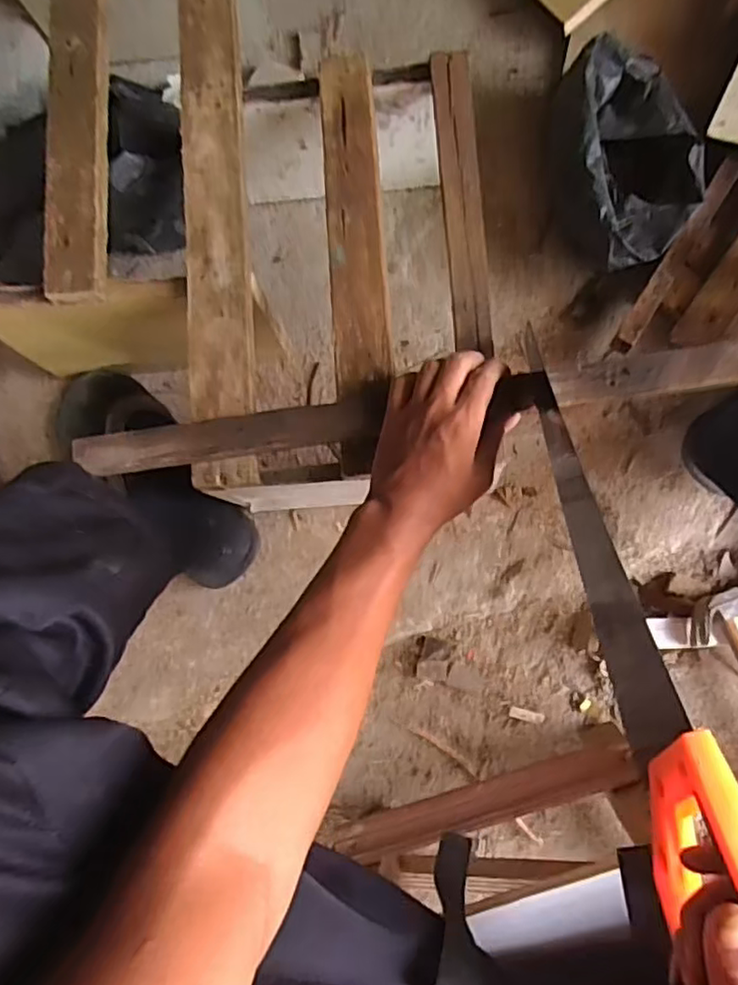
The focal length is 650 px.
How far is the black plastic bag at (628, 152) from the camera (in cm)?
64.9
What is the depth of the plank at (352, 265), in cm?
53.9
